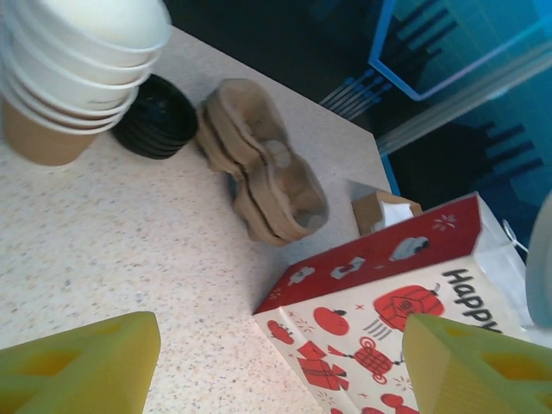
Project the fingertip-to-bag at (334, 315) vector onto the approach axis: how long is it (meters)? Answer in JSON.
Answer:
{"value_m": 0.185}
To reach the cup at (119, 34), how far do I go left or right, up or down, forward or back (meters)? Answer in JSON. Positive means right and down and forward.
Answer:
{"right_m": -0.108, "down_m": -0.075, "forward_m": 0.178}
I'm aiming for the bag at (334, 315): left or right from here? Answer in JSON.
Answer:
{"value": "right"}
